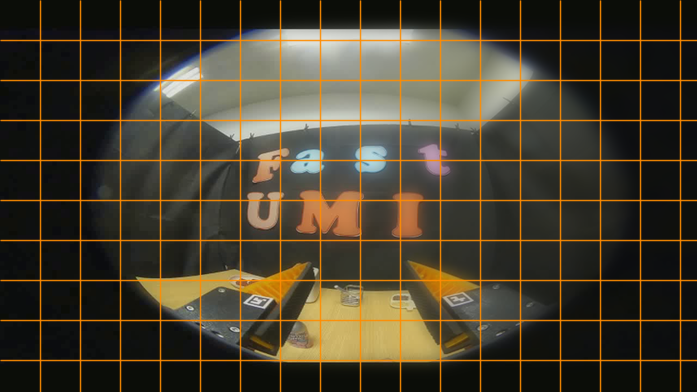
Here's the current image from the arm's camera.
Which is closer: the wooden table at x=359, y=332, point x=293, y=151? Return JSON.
{"answer": "wooden table at x=359, y=332"}

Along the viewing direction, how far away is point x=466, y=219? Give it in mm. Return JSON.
{"answer_mm": 853}

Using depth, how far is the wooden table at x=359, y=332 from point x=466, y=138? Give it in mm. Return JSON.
{"answer_mm": 1336}

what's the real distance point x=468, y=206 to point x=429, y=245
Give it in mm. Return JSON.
{"answer_mm": 342}

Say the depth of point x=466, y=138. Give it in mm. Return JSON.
{"answer_mm": 940}

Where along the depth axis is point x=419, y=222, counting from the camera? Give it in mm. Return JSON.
{"answer_mm": 876}

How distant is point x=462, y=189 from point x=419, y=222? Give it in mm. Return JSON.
{"answer_mm": 352}

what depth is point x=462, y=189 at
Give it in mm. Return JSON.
{"answer_mm": 888}

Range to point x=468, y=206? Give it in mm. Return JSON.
{"answer_mm": 866}

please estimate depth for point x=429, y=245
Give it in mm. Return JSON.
{"answer_mm": 849}

